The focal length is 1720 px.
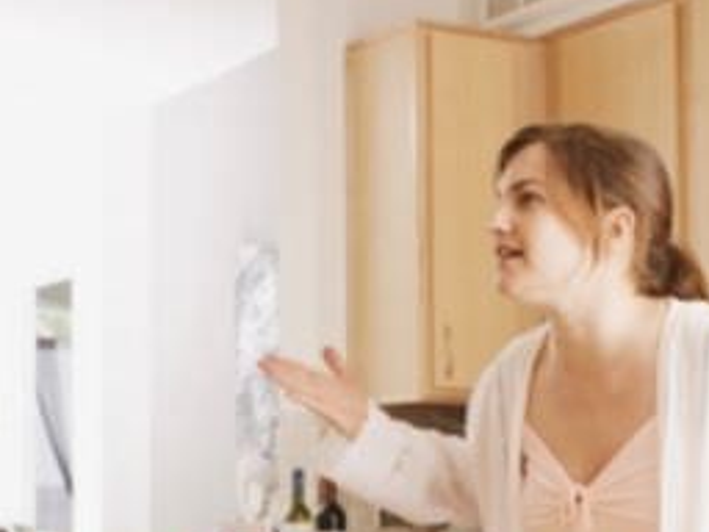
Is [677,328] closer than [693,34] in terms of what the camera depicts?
Yes

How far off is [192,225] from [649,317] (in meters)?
5.06

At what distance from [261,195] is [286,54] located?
1.90 metres

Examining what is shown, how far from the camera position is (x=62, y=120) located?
8.20 m

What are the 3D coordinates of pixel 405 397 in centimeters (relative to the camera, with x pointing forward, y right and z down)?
(434, 13, 33)

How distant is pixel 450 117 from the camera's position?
14.3ft

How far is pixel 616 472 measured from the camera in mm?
2168

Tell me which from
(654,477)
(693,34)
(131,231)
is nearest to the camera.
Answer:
(654,477)

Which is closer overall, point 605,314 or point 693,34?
point 605,314

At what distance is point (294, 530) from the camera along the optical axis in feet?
14.4

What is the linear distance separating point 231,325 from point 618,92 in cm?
279

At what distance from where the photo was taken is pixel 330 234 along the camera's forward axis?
179 inches

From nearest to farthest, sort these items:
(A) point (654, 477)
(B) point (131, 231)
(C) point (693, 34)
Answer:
(A) point (654, 477) → (C) point (693, 34) → (B) point (131, 231)

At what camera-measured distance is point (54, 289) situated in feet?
28.9

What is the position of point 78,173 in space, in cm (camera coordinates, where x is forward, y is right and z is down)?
(843, -135, -45)

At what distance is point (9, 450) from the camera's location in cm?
928

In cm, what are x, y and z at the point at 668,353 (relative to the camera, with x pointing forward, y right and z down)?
(213, 39, 11)

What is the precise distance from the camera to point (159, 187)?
7.63m

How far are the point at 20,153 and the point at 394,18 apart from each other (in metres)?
4.74

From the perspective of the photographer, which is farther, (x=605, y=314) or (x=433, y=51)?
(x=433, y=51)

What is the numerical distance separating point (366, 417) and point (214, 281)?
4.64 metres

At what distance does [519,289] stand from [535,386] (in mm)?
175

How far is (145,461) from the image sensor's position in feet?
24.4
